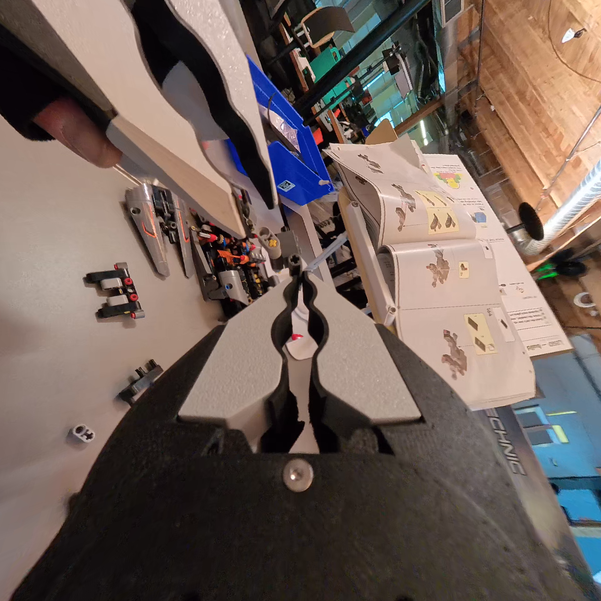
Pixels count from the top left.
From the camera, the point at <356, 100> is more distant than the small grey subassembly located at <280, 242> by 4.83 m.
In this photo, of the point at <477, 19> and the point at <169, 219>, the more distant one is the point at <477, 19>.
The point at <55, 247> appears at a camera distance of 0.21 m.
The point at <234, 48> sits 0.11 m from the camera.
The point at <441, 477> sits 0.05 m from the camera.
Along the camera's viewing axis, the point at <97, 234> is 0.24 m out.
